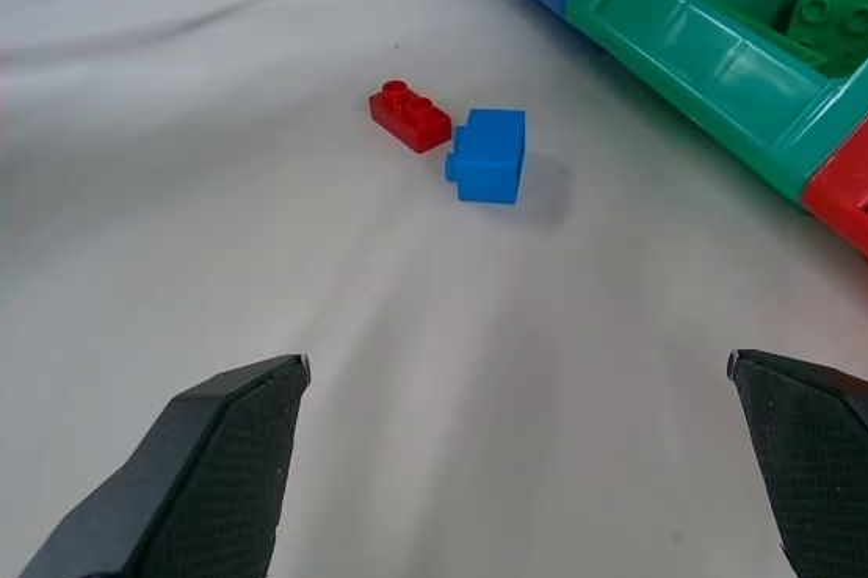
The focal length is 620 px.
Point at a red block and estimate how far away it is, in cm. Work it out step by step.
Position in the image: (398, 108)
Edges: (380, 93), (443, 141)
Apparent size = √((443 − 380)² + (141 − 93)²) = 79 px
True size ≈ 3.0 cm
Depth = focal length × true size / apparent size = 620 × 3.0 / 79 = 23.5 cm
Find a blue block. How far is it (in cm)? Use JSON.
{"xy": [486, 158], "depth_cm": 19.9}
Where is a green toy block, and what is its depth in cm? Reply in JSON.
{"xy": [843, 10], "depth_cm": 23.2}
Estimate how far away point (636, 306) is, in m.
0.179
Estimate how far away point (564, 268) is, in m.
0.191
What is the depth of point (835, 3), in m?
0.233
